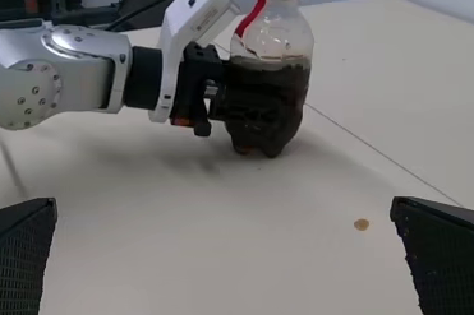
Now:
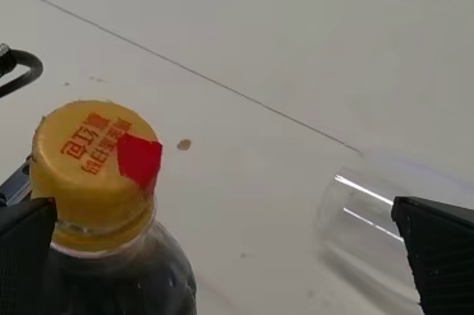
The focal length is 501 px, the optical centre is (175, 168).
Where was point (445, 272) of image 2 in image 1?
on the gripper
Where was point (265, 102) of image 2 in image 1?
[459, 193]
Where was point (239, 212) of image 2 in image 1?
hidden
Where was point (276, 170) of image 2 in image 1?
hidden
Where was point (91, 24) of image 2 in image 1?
hidden
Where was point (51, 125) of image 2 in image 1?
moved
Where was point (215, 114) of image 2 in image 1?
[402, 194]
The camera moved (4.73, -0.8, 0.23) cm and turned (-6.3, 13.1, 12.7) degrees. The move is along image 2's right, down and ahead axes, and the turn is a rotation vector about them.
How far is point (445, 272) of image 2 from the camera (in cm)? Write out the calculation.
Match in image 1: it moves with the camera, so can't triangulate
Depth by eye ≈ 8.4 cm
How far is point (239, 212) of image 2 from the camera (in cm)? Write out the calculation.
Match in image 1: hidden, so can't triangulate
Depth by eye ≈ 32.2 cm
